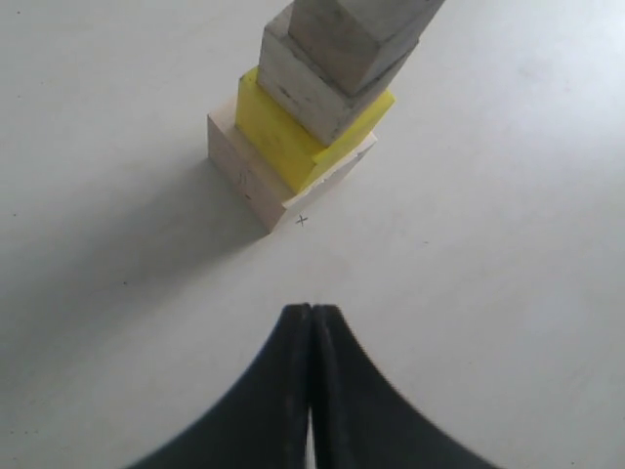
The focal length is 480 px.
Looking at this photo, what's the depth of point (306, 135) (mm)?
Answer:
244 mm
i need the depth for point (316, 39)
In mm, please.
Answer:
185 mm
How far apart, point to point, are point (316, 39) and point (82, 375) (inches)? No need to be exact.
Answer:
11 in
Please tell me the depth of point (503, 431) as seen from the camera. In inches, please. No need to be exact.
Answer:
15 in
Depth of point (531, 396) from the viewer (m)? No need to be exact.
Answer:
0.38 m
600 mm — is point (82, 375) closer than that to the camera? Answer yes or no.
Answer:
yes
